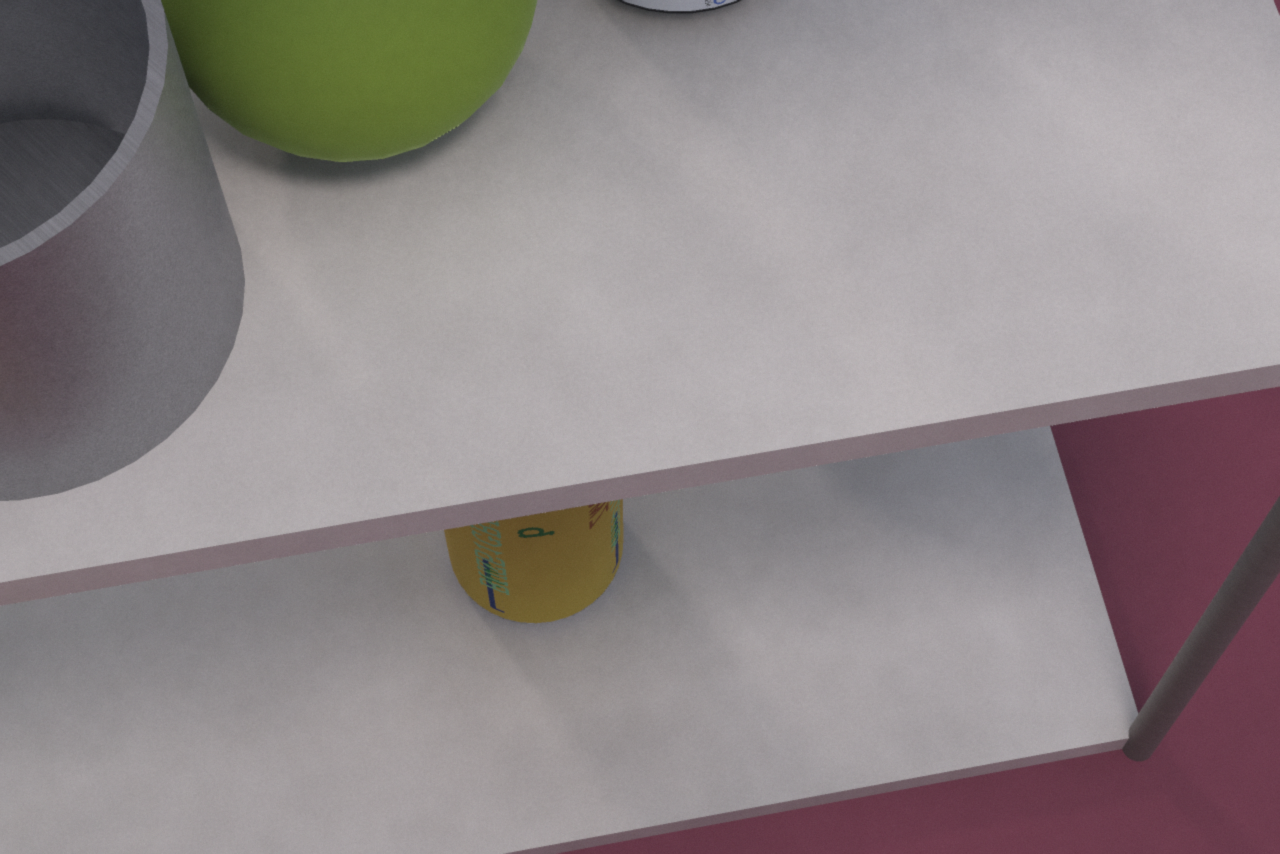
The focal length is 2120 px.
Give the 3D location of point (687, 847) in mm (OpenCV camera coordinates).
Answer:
(14, 122, 618)

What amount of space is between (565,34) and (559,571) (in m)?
0.202

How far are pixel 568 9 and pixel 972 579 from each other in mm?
268

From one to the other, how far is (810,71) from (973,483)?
25.0cm

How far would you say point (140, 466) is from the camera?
0.397 metres

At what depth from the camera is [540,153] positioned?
42.8 centimetres

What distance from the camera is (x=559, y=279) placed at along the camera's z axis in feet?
1.361

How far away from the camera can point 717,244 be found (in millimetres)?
418

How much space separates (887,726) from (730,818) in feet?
0.175

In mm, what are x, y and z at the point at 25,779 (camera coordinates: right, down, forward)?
(-178, 102, 617)

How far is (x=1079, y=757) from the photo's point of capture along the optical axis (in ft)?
2.069

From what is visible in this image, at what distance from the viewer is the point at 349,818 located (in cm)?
61.2

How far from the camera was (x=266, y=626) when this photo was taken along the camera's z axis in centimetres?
63.8

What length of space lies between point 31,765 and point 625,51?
1.004ft

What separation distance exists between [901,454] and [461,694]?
15.6 cm

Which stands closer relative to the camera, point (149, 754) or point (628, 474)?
point (628, 474)

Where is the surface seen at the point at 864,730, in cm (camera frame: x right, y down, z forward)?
(6.6, 8.9, 62.4)

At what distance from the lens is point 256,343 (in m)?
0.408

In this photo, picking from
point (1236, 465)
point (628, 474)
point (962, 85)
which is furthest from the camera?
point (1236, 465)

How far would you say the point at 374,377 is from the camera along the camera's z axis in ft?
1.329

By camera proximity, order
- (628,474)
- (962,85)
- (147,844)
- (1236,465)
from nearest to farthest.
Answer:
(628,474)
(962,85)
(147,844)
(1236,465)

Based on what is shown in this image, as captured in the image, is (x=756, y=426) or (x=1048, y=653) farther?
(x=1048, y=653)
